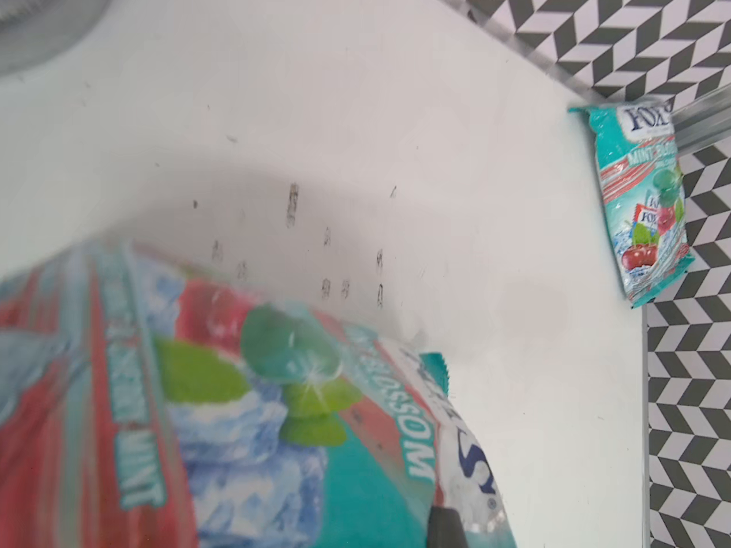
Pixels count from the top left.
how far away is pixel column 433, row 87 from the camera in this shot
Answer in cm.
26.4 cm.
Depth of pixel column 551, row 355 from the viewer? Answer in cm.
That's 27.3 cm.
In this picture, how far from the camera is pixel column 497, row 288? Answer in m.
Its depth is about 0.259 m.
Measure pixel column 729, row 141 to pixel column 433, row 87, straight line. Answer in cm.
approx 34.4 cm
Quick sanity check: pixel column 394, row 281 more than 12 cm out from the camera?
Yep.
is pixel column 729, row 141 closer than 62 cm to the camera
Yep.
